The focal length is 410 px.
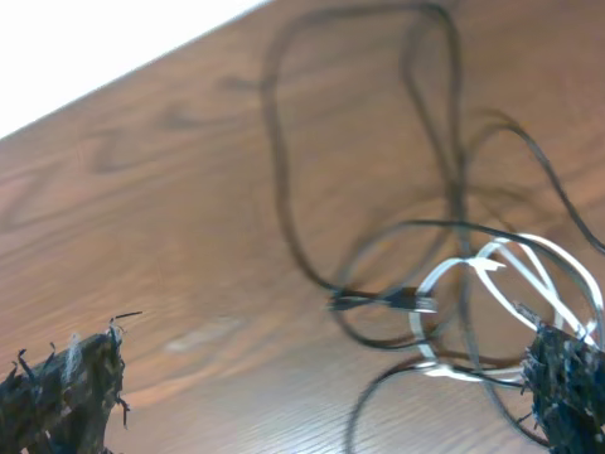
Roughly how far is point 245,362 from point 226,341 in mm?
28

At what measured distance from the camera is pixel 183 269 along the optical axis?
422 millimetres

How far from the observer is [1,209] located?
1.577 feet

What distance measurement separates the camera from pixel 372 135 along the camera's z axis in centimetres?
40.2

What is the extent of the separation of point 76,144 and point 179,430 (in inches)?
13.08

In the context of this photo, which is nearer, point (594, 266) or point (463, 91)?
point (594, 266)

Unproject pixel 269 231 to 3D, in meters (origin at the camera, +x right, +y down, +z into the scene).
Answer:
(-0.033, 0.004, 0.409)

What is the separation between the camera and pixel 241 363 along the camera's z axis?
0.40 meters

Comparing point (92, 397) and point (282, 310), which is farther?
point (282, 310)

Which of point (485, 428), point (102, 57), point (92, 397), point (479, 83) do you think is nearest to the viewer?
point (92, 397)

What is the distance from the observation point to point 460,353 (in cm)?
35.5

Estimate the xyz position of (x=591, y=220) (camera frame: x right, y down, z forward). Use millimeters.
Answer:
(254, -6, 349)

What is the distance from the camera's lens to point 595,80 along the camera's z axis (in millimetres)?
366

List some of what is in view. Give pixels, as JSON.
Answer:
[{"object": "black cables", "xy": [280, 189]}, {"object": "white cable", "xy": [483, 264]}]

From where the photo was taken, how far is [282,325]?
392 millimetres

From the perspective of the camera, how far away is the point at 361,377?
370 mm

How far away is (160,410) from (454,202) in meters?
0.35

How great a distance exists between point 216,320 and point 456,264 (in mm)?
236
